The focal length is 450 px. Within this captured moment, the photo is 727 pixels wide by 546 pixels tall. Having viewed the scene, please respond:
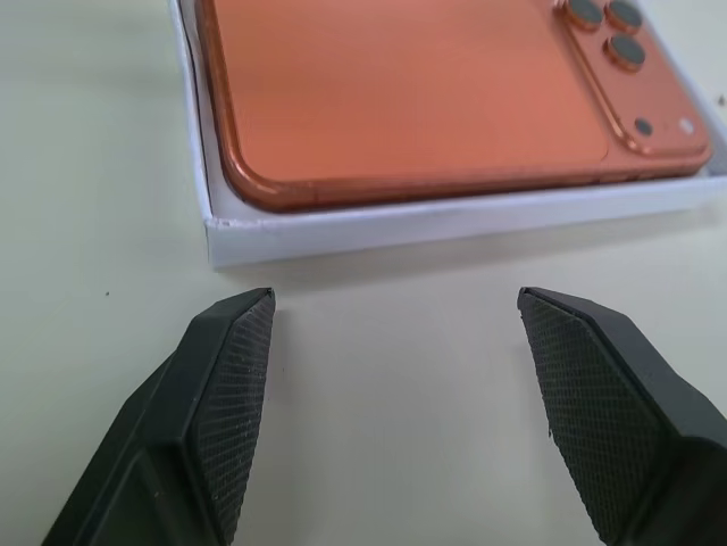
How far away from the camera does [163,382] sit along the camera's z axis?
0.064 metres

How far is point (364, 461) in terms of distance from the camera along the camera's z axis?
102 millimetres

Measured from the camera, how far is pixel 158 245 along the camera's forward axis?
112 mm

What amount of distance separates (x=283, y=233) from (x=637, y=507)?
82mm

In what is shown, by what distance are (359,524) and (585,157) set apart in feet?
0.398

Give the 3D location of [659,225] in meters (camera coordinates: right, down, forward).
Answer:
(0.114, -0.018, 0.167)

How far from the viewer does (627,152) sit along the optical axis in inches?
5.71

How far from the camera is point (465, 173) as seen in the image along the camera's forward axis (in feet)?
0.387

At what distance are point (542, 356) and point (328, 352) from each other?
0.161 ft

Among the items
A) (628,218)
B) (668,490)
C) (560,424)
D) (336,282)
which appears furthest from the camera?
(628,218)

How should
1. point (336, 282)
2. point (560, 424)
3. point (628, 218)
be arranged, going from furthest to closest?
point (628, 218), point (336, 282), point (560, 424)

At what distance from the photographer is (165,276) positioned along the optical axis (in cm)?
10.9

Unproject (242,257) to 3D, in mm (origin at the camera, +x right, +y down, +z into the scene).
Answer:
(-28, -4, 110)

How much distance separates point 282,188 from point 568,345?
0.068m

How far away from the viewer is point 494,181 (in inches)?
4.83

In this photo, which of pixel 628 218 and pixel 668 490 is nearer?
pixel 668 490

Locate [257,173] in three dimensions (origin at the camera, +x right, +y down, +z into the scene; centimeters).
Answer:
(-2.3, -2.2, 10.2)

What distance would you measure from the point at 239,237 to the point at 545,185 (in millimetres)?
92

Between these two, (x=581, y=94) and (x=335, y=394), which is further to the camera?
(x=581, y=94)

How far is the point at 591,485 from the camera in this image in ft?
0.236

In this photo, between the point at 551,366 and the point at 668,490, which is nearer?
the point at 668,490

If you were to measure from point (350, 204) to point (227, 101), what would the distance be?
3.8 centimetres

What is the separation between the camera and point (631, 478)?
6.3 centimetres
